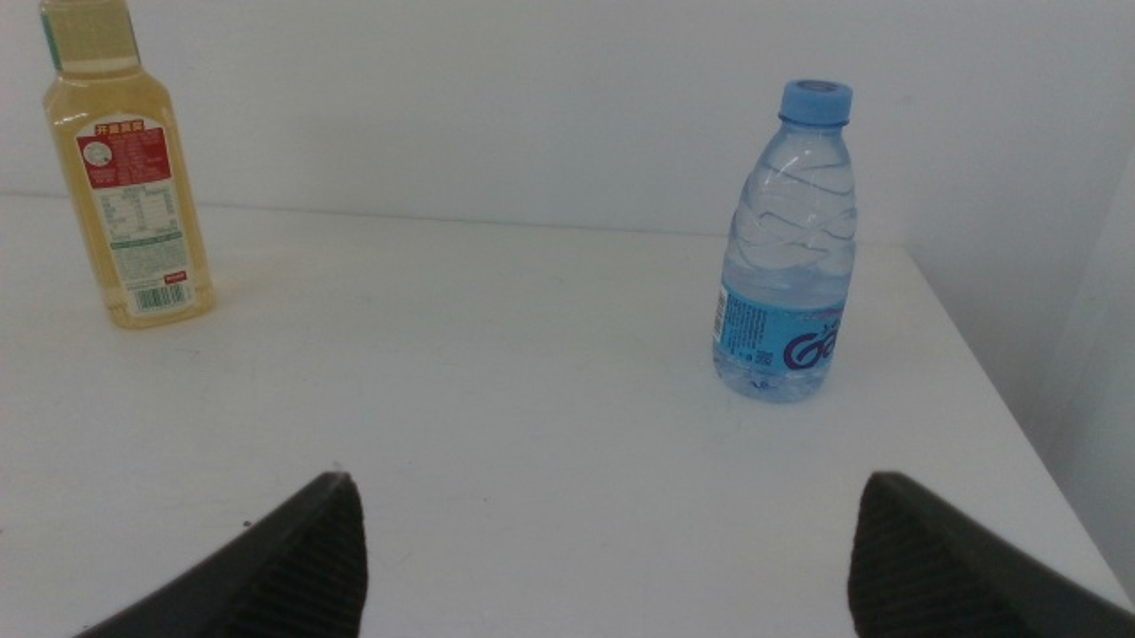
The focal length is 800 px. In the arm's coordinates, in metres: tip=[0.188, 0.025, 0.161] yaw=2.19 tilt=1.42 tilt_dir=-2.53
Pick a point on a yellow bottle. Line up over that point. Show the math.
Yellow bottle: at (130, 178)
Going straight down, the gripper lands: below the image
Error right in the image ≈ -0.240 m
Error up in the image ≈ 0.326 m
Image right, in the arm's axes = (cos(yaw), sin(yaw)) = (cos(2.19), sin(2.19)) = (-0.580, 0.814)
Image up, in the arm's axes = (-sin(yaw), cos(yaw)) = (-0.814, -0.580)
Move = error right * image right + error up * image up = -0.240 * (-0.580, 0.814) + 0.326 * (-0.814, -0.580) = (-0.126, -0.384) m
New position = tip + move = (0.188, 0.025) + (-0.126, -0.384) = (0.062, -0.359) m
Distance to move = sqrt((-0.126)^2 + (-0.384)^2) = 0.404 m
Lined up before moving (within 0.02 m)? 0.404 >= 0.02, so no
